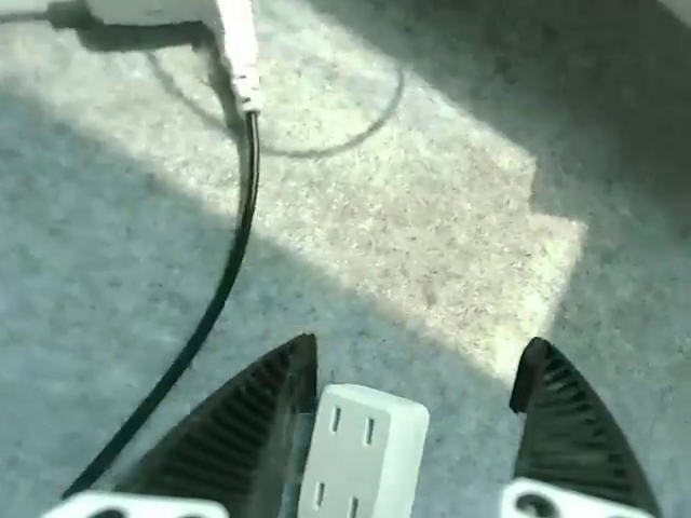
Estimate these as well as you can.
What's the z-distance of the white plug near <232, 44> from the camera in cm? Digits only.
15.8

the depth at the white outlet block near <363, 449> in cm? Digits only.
13.9

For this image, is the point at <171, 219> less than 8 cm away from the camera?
No

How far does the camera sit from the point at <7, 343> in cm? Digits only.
13.8

